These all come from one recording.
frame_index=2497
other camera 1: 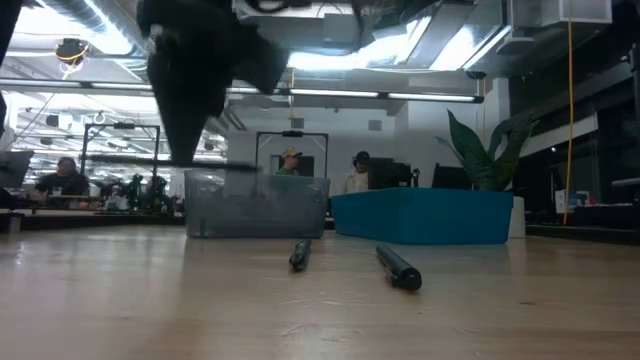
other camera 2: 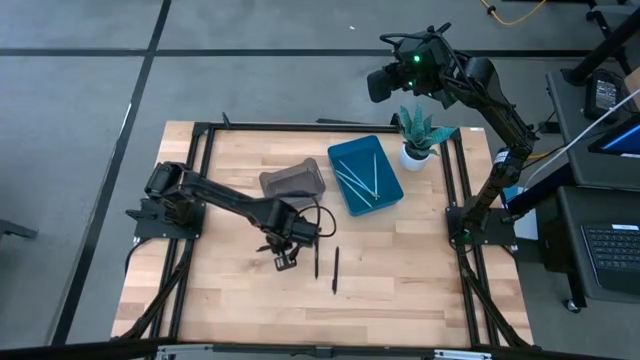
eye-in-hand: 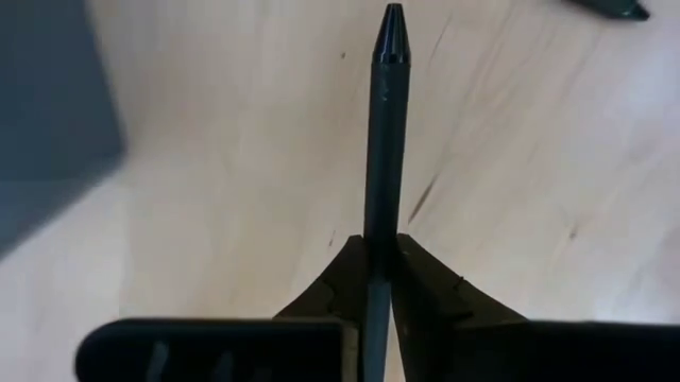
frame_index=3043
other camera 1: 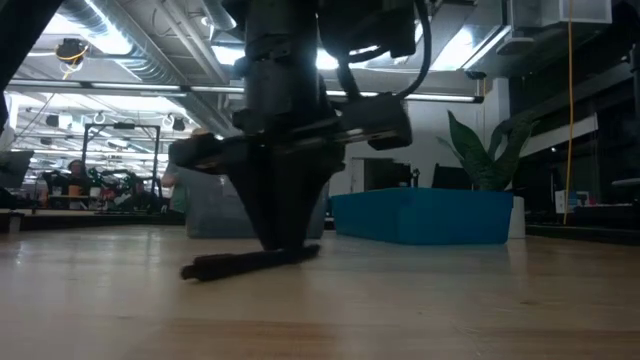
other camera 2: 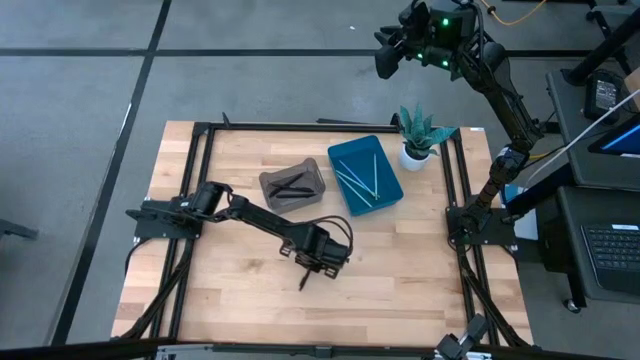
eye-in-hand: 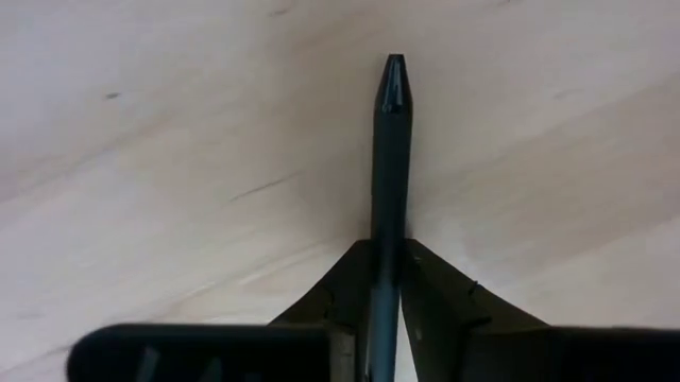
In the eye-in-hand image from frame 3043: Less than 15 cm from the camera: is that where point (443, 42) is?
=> yes
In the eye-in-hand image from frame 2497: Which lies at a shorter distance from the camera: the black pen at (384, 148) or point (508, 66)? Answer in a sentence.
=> The black pen at (384, 148) is closer.
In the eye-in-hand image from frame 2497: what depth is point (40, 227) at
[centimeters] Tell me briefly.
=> 18.4 cm from the camera.
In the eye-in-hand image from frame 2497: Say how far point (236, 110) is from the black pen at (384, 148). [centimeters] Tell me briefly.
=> ~9.7 cm
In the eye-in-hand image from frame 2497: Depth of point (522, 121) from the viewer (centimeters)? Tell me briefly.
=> 16.3 cm, roughly.
